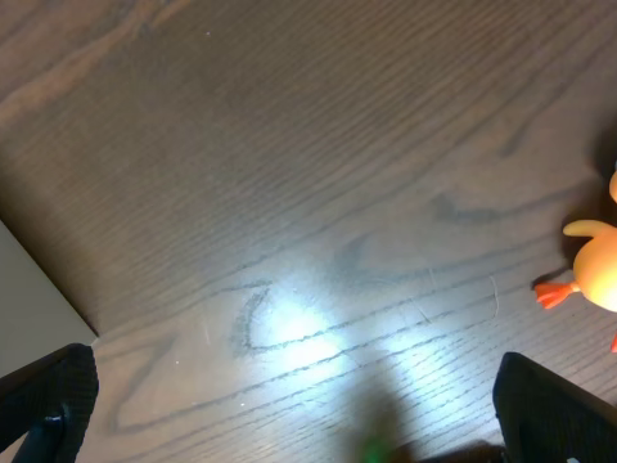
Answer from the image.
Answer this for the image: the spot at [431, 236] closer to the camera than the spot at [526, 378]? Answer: No
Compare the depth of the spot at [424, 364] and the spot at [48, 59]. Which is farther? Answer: The spot at [424, 364]
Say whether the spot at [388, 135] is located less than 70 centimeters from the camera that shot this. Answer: Yes
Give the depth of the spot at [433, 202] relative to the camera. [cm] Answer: 27 centimeters
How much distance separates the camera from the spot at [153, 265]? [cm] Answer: 30 centimeters
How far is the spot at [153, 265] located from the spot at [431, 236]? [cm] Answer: 19 centimeters
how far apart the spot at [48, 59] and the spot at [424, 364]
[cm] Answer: 33 centimeters
